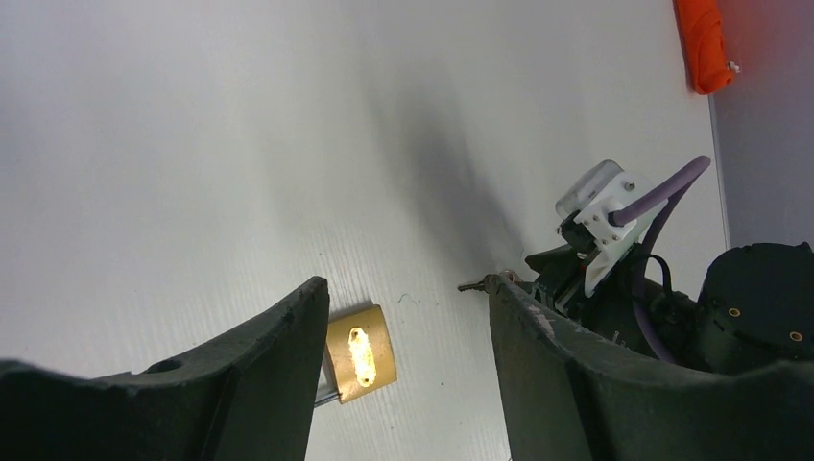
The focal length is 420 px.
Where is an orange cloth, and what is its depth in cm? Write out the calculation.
Pixel: (710, 71)
Edges: (684, 48), (723, 40)
Size in pixels = √((723 - 684)² + (48 - 40)²) = 40 px
True size ≈ 4.9 cm
Depth = focal length × true size / size in pixels = 420 × 4.9 / 40 = 51.5 cm
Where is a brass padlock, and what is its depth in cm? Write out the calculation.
Pixel: (360, 350)
Edges: (351, 314), (370, 392)
Size in pixels = √((370 - 351)² + (392 - 314)²) = 80 px
True size ≈ 6.4 cm
Depth = focal length × true size / size in pixels = 420 × 6.4 / 80 = 33.6 cm
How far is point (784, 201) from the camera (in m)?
0.590
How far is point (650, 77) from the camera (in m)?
0.504
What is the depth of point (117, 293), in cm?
26.4
